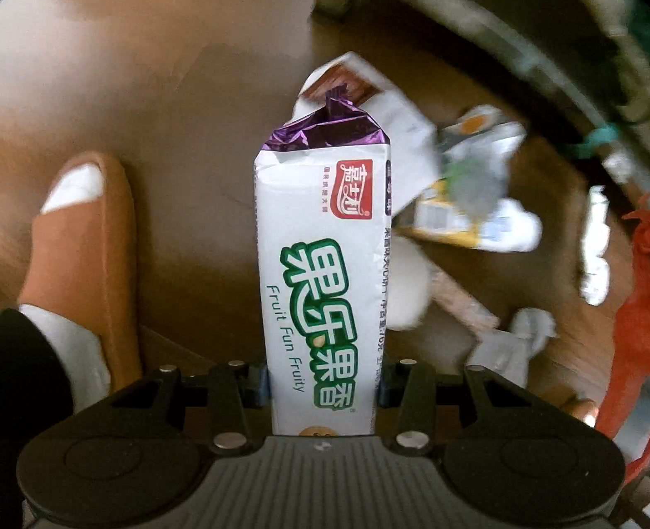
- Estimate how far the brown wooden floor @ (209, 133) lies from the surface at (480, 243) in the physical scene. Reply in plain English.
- As the crow flies, the surface at (480, 243) to the brown wooden floor @ (209, 133) is 0.26 meters.
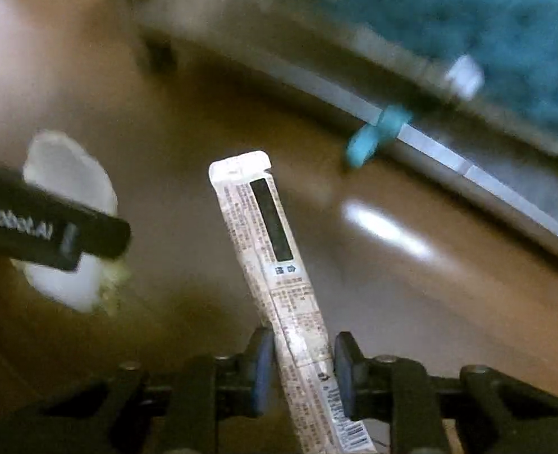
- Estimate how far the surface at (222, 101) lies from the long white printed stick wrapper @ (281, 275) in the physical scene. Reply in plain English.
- As the crow flies, the long white printed stick wrapper @ (281, 275) to the surface at (222, 101) is 0.34 meters.
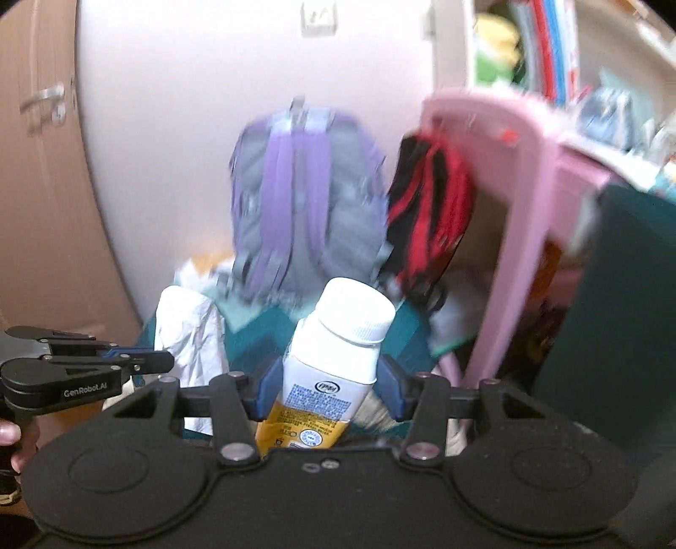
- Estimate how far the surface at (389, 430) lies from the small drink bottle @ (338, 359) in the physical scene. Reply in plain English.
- As the crow flies, the small drink bottle @ (338, 359) to the surface at (389, 430) is 0.54 meters.
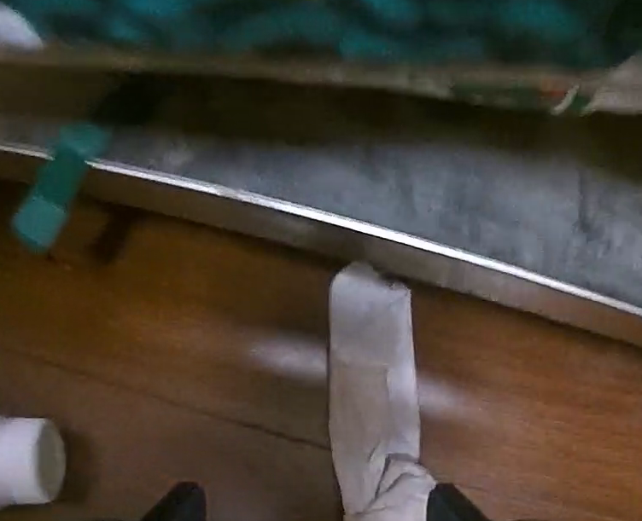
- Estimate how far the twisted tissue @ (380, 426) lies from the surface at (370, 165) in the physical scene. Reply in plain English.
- As the crow flies, the surface at (370, 165) to the twisted tissue @ (380, 426) is 0.12 meters.
